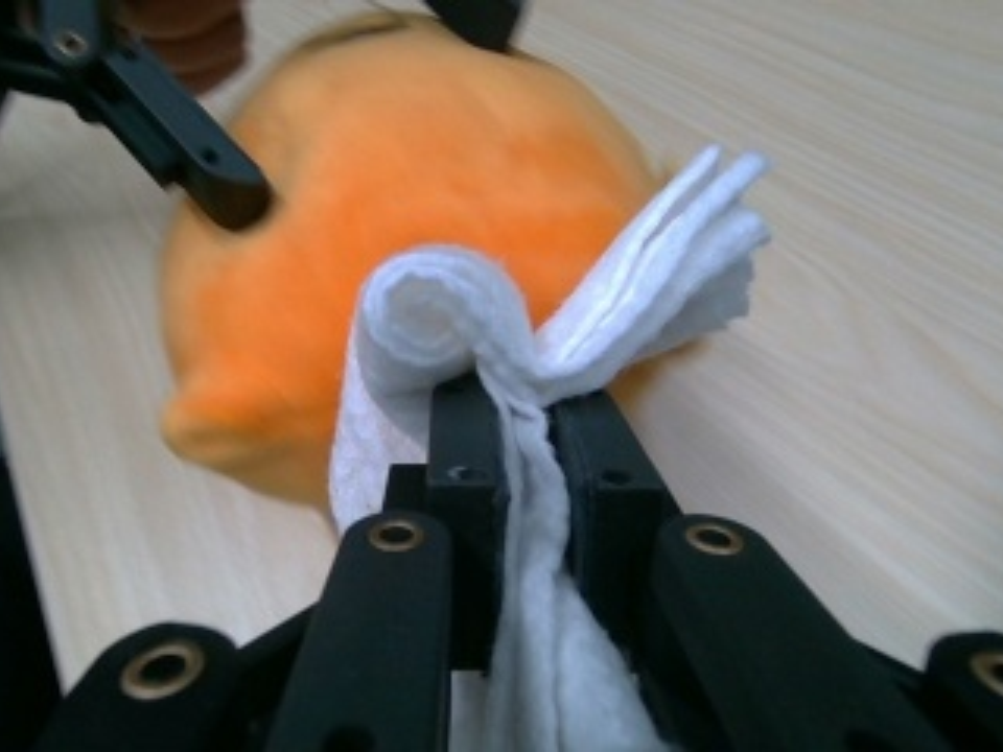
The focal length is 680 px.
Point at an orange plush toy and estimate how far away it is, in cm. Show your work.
Location: (421, 139)
Opposite edges: (168, 435), (540, 62)
Apparent size = √((540 − 168)² + (435 − 62)²) = 527 px
Physical size ≈ 11.2 cm
Distance from the camera = focal length × physical size ÷ apparent size = 680 × 11.2 ÷ 527 = 14.5 cm
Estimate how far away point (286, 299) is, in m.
0.134
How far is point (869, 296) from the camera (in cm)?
21.4
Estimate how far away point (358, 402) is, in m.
0.107
